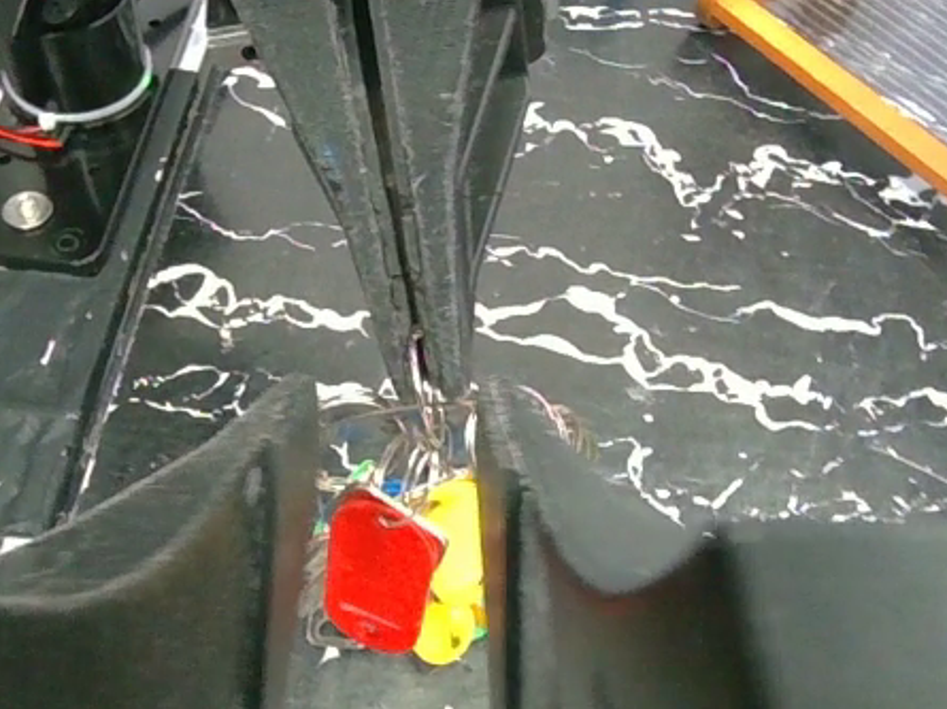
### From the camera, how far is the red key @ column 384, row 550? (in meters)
0.183 meters from the camera.

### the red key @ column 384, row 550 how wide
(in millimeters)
Just about 21 millimeters.

